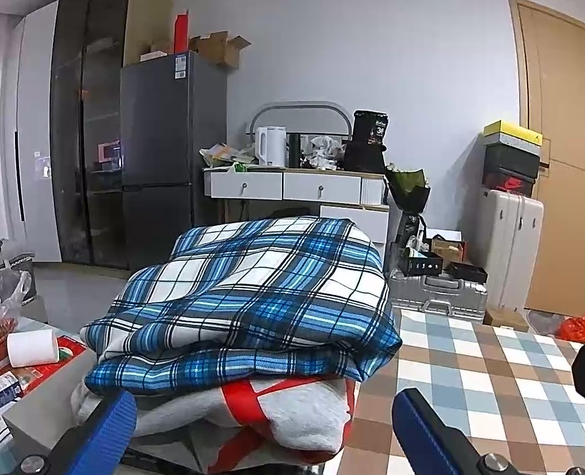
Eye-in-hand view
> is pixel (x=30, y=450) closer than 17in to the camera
yes
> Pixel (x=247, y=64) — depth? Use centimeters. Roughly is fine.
193cm or so.
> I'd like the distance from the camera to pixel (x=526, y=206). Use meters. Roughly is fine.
I'd estimate 1.31m.
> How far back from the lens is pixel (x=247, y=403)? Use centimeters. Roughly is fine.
17cm, roughly.
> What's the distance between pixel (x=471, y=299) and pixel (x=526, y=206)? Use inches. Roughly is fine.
Around 21in, point to point.
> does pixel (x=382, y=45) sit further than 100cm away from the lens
yes
